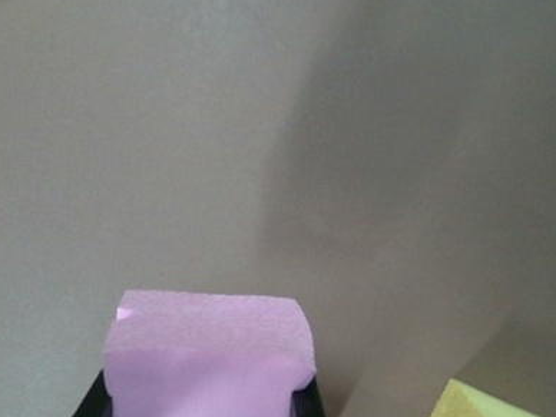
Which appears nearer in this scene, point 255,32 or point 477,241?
point 255,32

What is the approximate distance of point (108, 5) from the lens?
0.970 feet

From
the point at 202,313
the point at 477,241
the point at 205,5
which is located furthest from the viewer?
the point at 477,241

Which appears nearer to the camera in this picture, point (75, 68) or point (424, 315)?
point (75, 68)

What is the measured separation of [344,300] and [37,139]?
196 mm

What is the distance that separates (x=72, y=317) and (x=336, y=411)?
0.539 ft

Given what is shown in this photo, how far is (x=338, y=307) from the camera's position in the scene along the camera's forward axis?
1.058 ft

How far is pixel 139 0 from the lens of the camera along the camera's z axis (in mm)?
296

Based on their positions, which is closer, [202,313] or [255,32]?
[202,313]

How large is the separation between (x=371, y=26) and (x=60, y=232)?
20.8 centimetres

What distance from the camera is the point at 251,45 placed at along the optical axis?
0.993ft

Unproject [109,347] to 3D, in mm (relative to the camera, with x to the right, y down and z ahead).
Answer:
(-43, 36, 139)

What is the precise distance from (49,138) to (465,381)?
27.7 centimetres

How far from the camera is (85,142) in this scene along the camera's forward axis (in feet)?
0.997

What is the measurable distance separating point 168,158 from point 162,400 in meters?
0.188

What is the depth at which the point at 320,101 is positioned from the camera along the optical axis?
1.011 feet

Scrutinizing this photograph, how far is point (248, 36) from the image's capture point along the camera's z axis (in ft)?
0.990

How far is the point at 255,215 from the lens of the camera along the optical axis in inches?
12.36

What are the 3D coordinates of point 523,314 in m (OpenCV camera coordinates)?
(0.141, 0.061, 0.329)

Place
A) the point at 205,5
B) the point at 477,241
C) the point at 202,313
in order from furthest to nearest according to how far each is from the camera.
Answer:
1. the point at 477,241
2. the point at 205,5
3. the point at 202,313

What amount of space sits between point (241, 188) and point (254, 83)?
5.8 cm

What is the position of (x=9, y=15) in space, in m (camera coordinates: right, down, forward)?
(-0.147, -0.106, 0.293)

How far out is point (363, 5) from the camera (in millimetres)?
303
